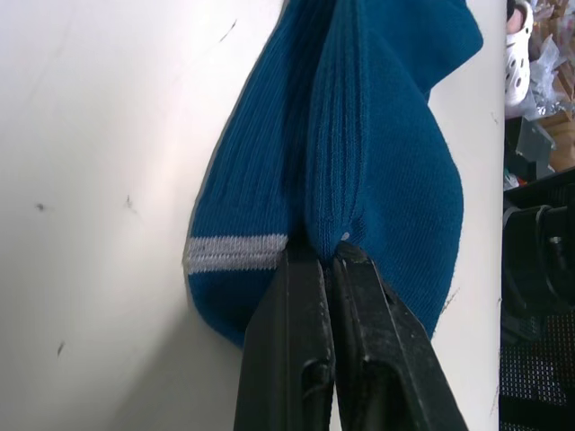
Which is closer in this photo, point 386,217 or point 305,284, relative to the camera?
point 305,284

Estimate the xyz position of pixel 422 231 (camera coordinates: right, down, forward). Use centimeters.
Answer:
(4.3, 0.5, 11.3)

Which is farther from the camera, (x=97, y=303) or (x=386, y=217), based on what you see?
(x=386, y=217)

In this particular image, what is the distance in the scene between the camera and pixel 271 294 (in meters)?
0.074

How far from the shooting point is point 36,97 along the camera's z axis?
77mm

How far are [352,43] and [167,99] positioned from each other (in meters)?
0.055

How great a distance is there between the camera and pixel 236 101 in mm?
102

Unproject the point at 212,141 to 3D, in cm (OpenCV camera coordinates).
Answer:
(-2.1, -2.0, 9.8)

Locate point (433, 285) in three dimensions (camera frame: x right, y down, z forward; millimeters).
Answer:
(45, 22, 111)

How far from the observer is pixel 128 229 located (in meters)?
0.083

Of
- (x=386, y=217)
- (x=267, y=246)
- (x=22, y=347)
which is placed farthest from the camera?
(x=386, y=217)

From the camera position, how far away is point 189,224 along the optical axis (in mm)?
89

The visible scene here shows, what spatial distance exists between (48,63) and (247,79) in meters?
0.050

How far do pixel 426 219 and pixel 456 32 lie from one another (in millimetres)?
96

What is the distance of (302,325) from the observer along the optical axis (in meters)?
0.062

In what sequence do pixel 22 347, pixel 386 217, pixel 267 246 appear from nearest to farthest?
pixel 22 347 < pixel 267 246 < pixel 386 217

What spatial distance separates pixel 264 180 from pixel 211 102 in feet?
0.096

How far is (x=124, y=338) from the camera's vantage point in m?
0.077

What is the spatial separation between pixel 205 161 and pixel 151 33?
0.126 ft

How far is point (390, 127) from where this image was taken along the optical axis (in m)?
0.117

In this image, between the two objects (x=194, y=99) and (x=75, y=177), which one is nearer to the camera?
(x=75, y=177)

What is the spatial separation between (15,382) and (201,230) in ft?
0.151

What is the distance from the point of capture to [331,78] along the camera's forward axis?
0.100m
